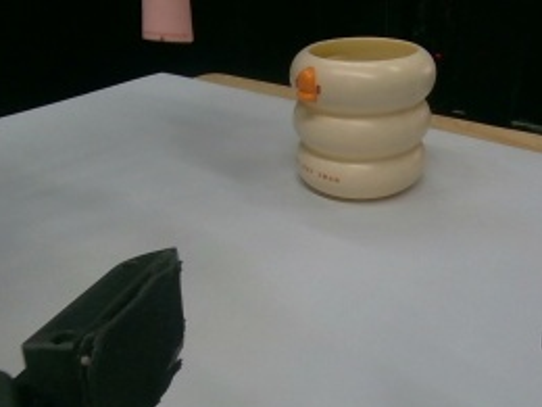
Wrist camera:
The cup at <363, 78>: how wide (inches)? 4 in
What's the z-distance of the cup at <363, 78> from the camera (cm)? 29 cm
